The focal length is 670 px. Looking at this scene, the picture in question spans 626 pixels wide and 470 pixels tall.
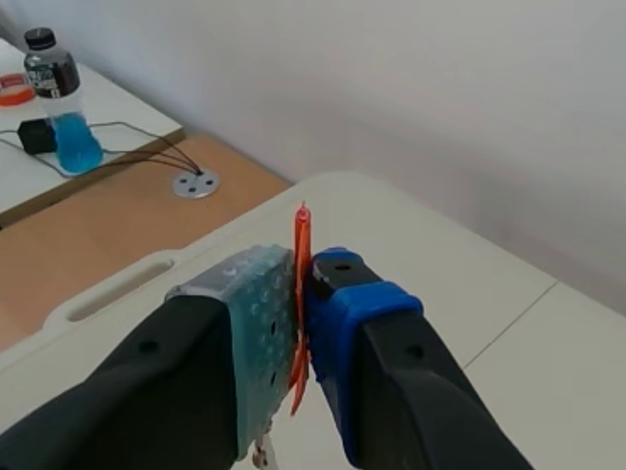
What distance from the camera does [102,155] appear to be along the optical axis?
3.745 ft

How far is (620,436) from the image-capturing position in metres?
0.458

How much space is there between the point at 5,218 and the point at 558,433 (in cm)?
87.5

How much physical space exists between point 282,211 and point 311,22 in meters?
0.312

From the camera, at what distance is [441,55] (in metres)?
0.729

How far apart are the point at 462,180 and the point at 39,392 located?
517 millimetres

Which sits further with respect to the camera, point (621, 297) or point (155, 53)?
point (155, 53)

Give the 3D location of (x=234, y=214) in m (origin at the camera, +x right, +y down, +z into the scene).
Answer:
(-0.116, -0.030, 1.020)

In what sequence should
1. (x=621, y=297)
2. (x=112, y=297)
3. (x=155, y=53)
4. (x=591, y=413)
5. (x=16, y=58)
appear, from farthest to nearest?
(x=16, y=58), (x=155, y=53), (x=621, y=297), (x=112, y=297), (x=591, y=413)

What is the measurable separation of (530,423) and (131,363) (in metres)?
0.444

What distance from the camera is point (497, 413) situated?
48.1 cm

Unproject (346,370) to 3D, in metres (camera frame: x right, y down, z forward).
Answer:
(0.005, 0.022, 0.105)

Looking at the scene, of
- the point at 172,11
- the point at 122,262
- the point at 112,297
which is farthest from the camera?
the point at 172,11

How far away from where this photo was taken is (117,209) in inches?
40.99

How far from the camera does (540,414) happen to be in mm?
477

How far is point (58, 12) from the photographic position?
4.551 ft

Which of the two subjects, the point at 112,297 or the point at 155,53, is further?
the point at 155,53

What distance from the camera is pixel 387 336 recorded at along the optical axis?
0.095 meters

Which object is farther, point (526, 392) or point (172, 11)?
point (172, 11)

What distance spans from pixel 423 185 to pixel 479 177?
0.096m

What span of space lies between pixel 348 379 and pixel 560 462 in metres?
0.405

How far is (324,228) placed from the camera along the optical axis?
64.9 centimetres

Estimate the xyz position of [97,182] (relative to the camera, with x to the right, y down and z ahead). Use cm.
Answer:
(-34.5, -8.4, 109.9)
